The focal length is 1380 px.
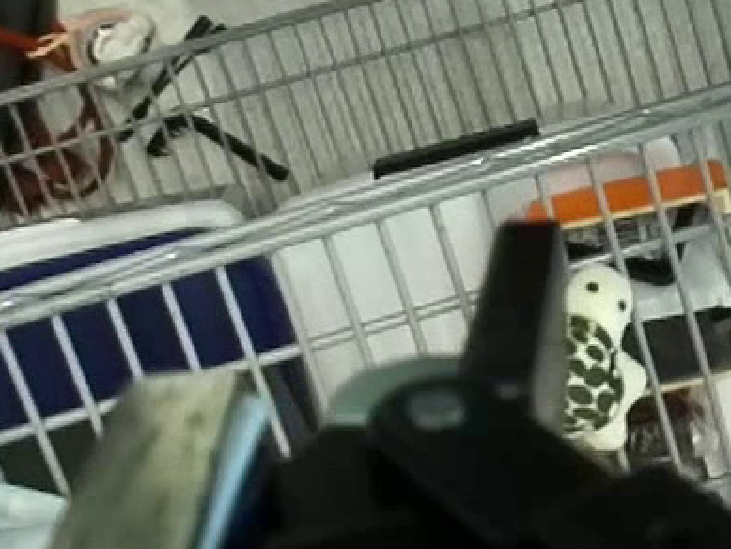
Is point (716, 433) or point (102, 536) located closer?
point (102, 536)

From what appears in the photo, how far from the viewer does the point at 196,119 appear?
4.096 feet

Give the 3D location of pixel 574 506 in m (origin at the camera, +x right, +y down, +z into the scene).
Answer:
(0.016, 0.017, 0.105)

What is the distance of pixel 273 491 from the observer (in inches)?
4.61

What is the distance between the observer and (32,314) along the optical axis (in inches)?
21.78

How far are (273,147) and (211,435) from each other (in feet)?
3.809

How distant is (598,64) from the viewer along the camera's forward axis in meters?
1.216

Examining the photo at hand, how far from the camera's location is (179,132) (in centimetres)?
126.9

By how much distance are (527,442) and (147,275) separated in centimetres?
44.2

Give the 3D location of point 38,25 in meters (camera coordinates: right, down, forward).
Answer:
(-0.266, -0.211, 1.233)

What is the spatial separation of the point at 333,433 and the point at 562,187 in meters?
0.811

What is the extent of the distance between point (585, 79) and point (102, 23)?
1.358ft

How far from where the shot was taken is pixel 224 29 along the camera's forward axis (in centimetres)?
123.4

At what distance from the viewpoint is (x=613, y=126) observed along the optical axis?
1.734 feet

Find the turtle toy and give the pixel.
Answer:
[602,356]

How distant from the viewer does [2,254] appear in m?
0.995
